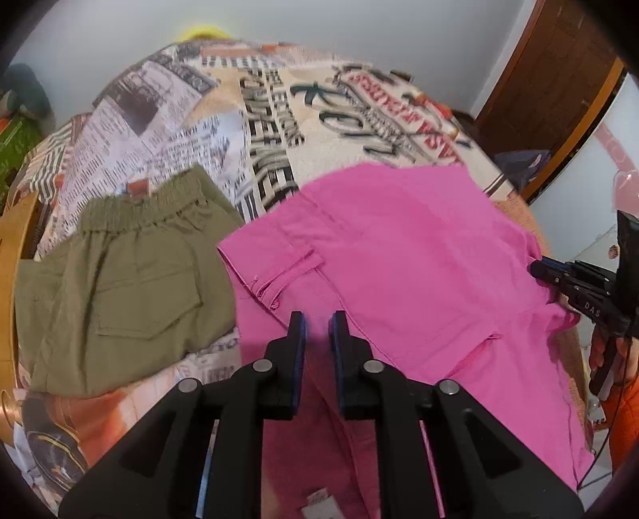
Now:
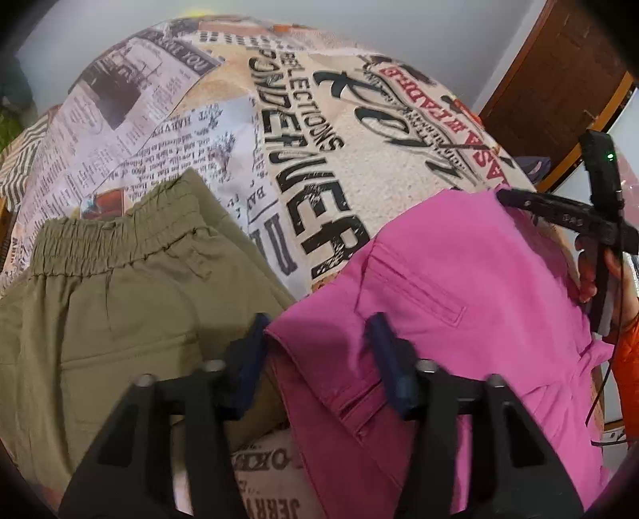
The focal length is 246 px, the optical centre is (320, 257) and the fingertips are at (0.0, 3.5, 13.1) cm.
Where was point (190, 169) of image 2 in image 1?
[197, 164]
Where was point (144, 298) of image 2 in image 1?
[161, 244]
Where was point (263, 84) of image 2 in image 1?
[250, 98]
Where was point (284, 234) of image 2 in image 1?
[255, 201]
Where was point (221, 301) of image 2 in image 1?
[210, 243]
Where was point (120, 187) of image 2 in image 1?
[145, 177]
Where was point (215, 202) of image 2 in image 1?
[214, 186]
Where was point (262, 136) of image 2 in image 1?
[249, 139]
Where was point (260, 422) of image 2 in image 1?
[224, 324]
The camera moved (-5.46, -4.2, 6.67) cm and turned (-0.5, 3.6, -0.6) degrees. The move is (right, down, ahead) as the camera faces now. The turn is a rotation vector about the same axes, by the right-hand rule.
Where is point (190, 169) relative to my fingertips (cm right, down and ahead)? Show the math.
Match in image 1: (197, 164)
Lens distortion: too large to triangulate
Depth by eye ≈ 17.5 cm
Right of the camera ≈ -10.8 cm
Down from the camera ≈ -7.4 cm
Offset = (right, down, depth) − fingertips = (-10.8, -7.4, 17.5) − (0.0, 3.5, 13.1) = (-10.8, -10.9, 4.4) cm
Would the fingertips close on that exact spot? no
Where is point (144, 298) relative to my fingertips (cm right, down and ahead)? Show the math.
Match in image 1: (161, 244)
Lens distortion: too large to triangulate
Depth by eye ≈ 12.5 cm
Right of the camera ≈ -11.2 cm
Down from the camera ≈ 2.6 cm
Offset = (right, down, depth) − fingertips = (-11.2, 2.6, 12.5) − (0.0, 3.5, 13.1) = (-11.2, -0.9, -0.6) cm
Would the fingertips close on that exact spot? no
